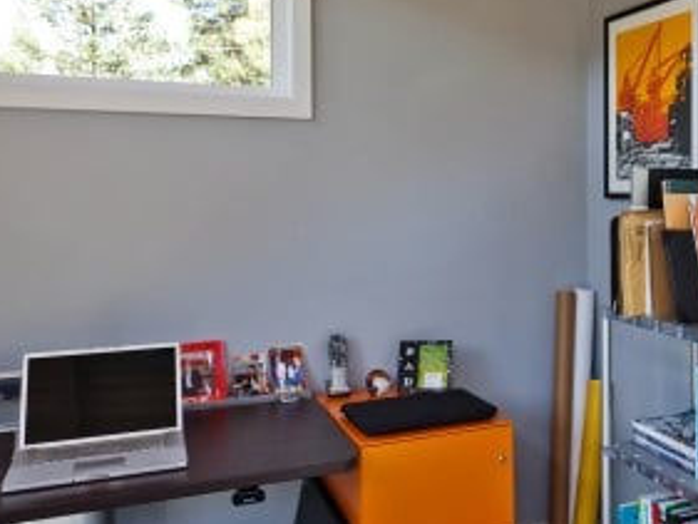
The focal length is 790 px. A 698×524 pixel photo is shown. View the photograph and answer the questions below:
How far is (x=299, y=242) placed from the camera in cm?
285

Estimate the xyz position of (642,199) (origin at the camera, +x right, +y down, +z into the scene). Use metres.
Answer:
(0.91, -0.19, 2.32)

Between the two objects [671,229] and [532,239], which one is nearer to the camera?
[671,229]

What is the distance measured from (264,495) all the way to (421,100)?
149cm

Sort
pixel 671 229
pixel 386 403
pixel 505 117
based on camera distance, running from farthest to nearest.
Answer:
pixel 505 117 → pixel 386 403 → pixel 671 229

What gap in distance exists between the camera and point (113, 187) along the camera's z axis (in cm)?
269

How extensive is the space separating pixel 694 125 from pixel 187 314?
1.80 m

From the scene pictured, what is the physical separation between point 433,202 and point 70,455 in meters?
1.43

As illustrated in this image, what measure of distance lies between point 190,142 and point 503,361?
1410mm

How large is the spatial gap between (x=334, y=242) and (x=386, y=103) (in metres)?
0.54

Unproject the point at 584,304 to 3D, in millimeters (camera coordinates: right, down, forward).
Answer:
(933, 169, 3012)

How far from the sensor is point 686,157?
2.52m

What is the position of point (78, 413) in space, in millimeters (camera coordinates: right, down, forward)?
(-720, 410, 2412)

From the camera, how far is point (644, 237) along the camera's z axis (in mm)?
2151

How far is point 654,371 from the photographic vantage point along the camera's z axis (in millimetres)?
2761

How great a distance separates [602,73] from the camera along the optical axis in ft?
9.75

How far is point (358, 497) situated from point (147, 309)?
938 millimetres

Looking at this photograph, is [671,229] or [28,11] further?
[28,11]

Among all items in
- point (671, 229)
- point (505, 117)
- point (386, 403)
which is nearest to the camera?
point (671, 229)

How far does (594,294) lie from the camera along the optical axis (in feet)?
9.98

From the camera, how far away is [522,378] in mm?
3111

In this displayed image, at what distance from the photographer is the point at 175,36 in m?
2.77
